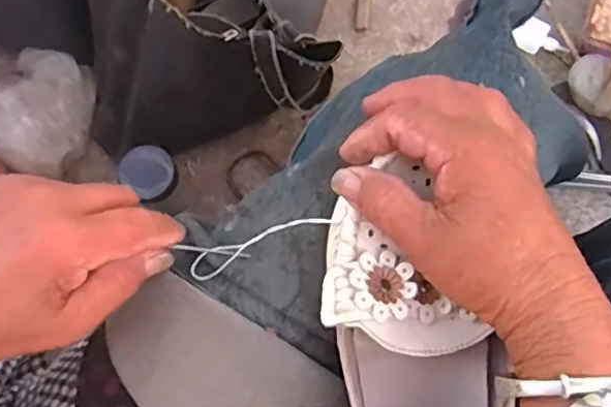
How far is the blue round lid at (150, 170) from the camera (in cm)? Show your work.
Endpoints: (116, 173), (176, 173)
True size ≈ 6.5 cm
Size in pixels = 176 - 116 = 60 px
Focal length ≈ 620 px
Distance = focal length × true size / size in pixels = 620 × 6.5 / 60 = 67.2 cm
